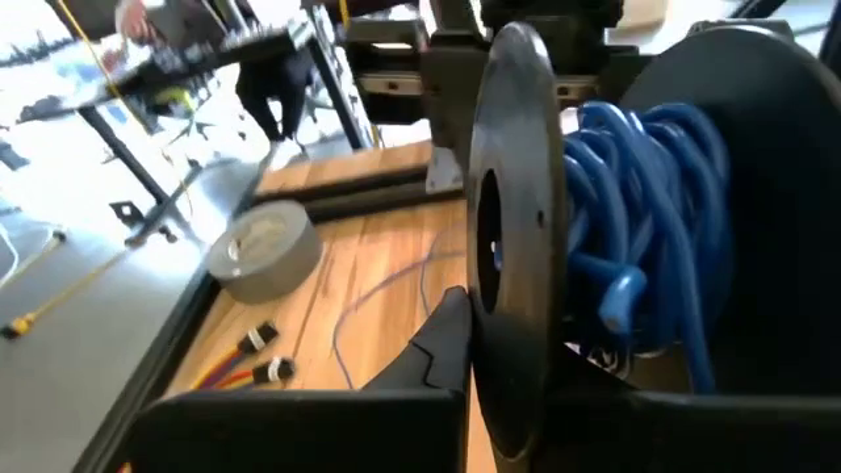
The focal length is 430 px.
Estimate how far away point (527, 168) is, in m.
0.067
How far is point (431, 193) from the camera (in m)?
0.566
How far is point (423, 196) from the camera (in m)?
0.568
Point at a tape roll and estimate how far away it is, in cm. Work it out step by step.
Location: (264, 255)
Edges: (228, 291), (305, 214)
Size in pixels = sqrt((305 - 228)^2 + (291 - 214)^2) = 109 px
True size ≈ 13.0 cm
Depth = focal length * true size / size in pixels = 430 * 13.0 / 109 = 51.3 cm
